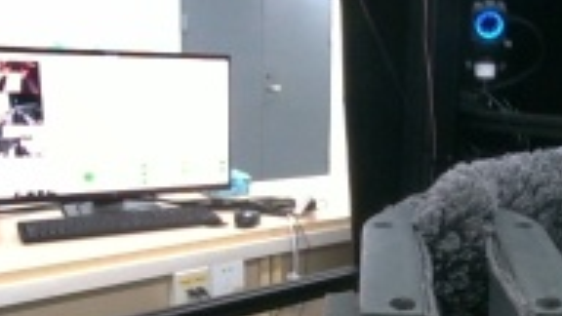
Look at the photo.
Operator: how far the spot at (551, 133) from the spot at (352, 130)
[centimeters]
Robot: 38.9 cm
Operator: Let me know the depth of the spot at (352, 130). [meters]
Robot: 1.286 m
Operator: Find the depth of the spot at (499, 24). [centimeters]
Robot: 126.5 cm
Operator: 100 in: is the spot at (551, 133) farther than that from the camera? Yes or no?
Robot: no
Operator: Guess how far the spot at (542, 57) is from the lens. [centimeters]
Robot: 122.9 cm
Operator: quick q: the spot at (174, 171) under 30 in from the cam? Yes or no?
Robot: no
